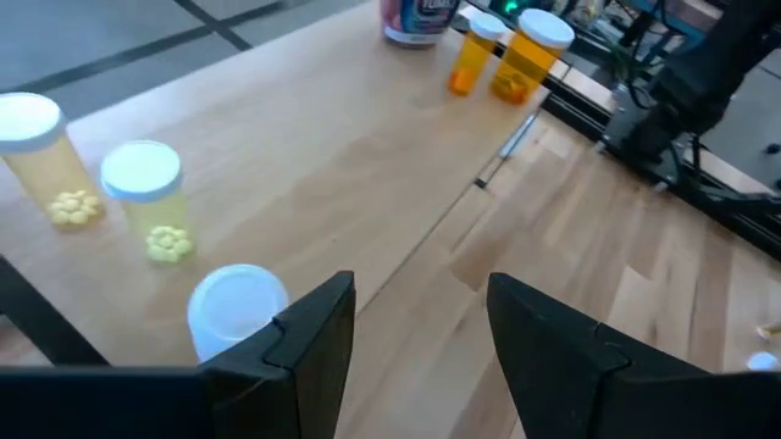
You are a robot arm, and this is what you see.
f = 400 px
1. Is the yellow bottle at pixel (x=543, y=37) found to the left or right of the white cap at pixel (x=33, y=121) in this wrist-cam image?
right
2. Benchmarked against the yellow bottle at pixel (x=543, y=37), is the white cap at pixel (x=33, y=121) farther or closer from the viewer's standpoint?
closer
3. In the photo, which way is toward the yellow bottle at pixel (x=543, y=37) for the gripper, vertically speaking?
up
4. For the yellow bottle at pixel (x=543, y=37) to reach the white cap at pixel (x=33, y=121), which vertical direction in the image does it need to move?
down
